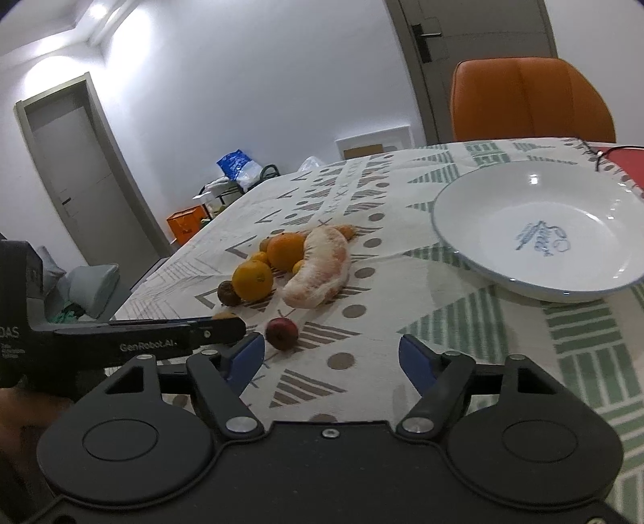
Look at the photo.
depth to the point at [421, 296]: 0.2 meters
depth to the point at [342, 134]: 1.7 meters
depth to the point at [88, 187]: 1.9 meters
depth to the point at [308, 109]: 1.6 meters
